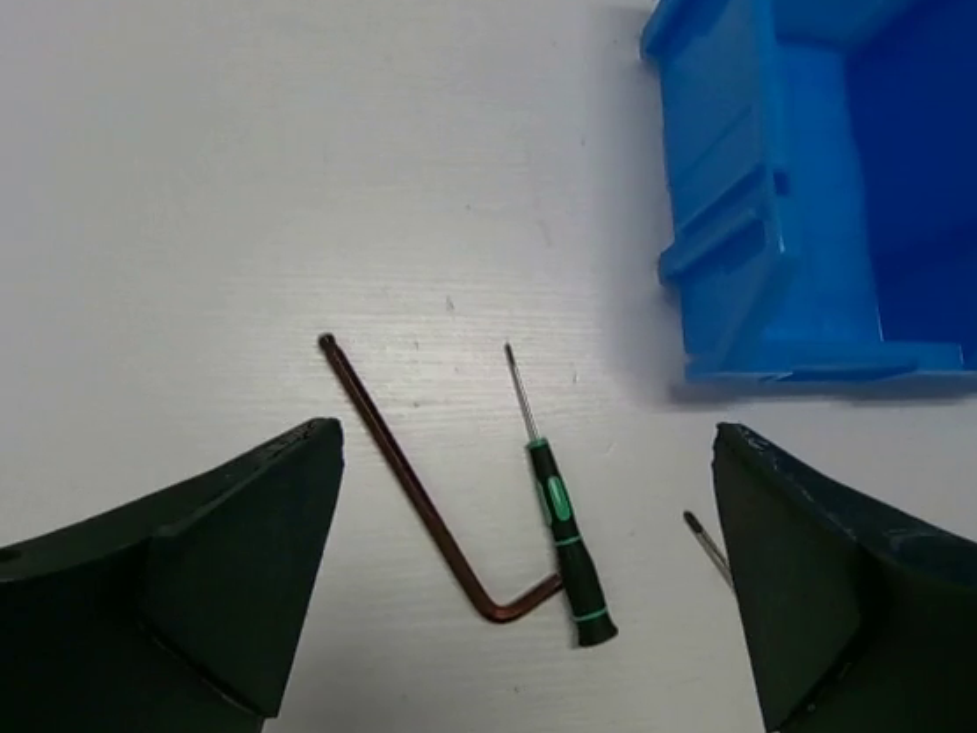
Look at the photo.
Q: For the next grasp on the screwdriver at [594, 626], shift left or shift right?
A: Relative to my fingers, the screwdriver at [594, 626] is on my right.
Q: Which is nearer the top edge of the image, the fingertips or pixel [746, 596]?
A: The fingertips are closer to the top edge than pixel [746, 596].
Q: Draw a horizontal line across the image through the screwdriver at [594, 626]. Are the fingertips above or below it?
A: In the image, the fingertips are above the screwdriver at [594, 626].
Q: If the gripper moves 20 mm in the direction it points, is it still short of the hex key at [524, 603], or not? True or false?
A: true
